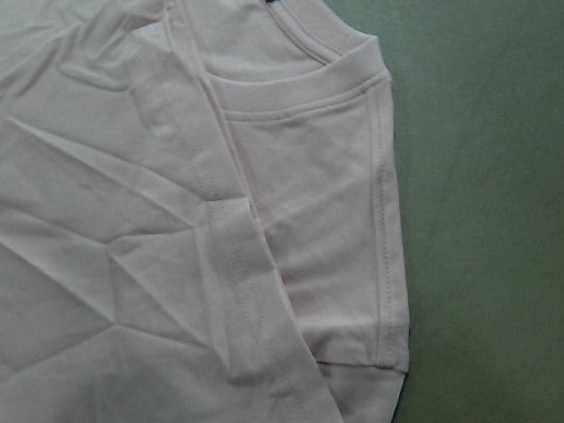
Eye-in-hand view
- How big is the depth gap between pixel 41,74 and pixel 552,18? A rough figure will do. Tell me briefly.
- by 4 centimeters
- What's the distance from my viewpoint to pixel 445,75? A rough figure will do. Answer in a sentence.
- It's about 23 centimeters away.
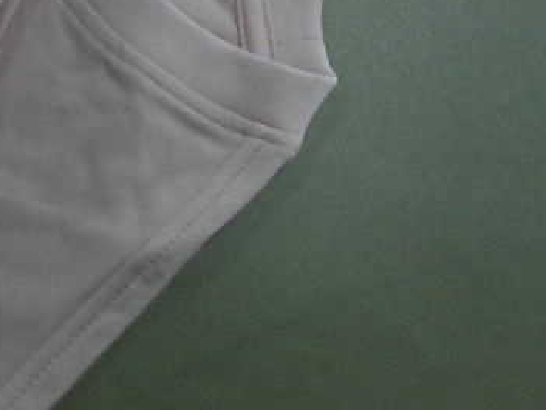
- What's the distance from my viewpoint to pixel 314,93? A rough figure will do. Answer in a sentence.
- It's about 19 centimeters away.
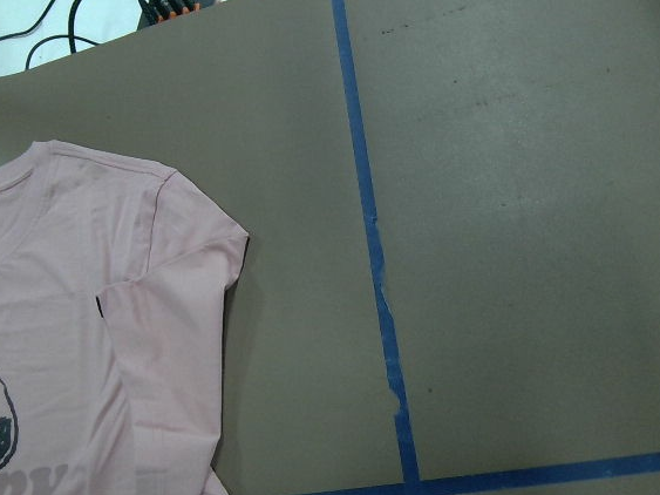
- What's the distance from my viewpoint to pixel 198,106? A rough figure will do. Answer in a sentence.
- It's about 45 centimeters away.
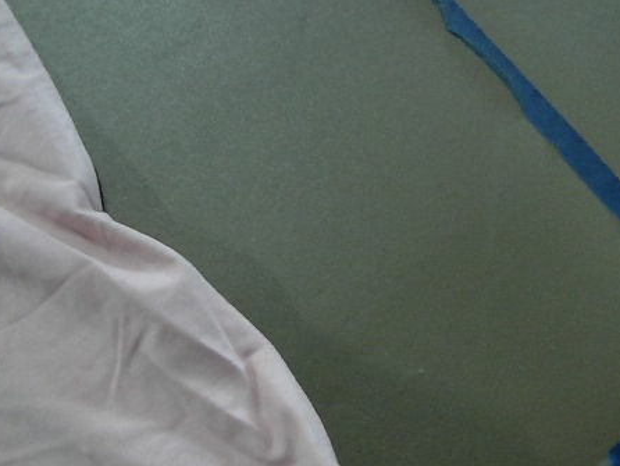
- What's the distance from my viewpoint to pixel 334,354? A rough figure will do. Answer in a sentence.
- It's about 20 centimeters away.
